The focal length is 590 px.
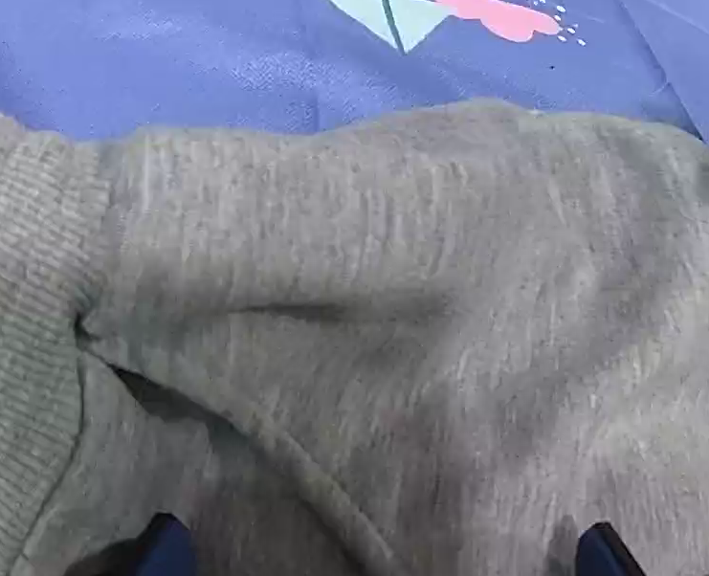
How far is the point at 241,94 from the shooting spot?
0.228m

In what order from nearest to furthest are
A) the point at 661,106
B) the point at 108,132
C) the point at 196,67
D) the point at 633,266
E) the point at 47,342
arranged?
the point at 47,342 → the point at 633,266 → the point at 108,132 → the point at 196,67 → the point at 661,106

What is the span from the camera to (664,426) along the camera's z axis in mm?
129

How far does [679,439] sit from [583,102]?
225 mm

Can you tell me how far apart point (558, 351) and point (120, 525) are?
0.098 m

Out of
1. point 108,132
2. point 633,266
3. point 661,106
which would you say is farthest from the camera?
point 661,106

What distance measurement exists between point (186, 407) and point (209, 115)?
14.2cm

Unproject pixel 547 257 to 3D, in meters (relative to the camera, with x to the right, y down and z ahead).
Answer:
(0.043, -0.008, 0.128)

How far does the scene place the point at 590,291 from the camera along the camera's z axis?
0.131 meters

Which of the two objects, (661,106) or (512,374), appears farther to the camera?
(661,106)

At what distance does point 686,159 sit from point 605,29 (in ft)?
0.883

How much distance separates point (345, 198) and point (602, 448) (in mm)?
80

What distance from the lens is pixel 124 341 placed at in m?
0.103

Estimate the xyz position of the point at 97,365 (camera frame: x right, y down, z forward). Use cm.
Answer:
(-4.6, 1.3, 9.8)

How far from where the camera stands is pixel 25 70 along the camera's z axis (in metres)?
0.209

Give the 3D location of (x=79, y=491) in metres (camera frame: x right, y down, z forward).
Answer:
(-0.047, 0.033, 0.089)

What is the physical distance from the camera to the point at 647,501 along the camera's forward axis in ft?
0.387

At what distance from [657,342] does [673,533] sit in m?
0.047

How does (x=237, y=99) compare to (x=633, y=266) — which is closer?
(x=633, y=266)

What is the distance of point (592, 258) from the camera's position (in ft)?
0.434

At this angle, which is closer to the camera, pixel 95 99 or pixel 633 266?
pixel 633 266

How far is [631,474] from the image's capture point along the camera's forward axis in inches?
4.77

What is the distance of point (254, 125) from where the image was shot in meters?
0.220
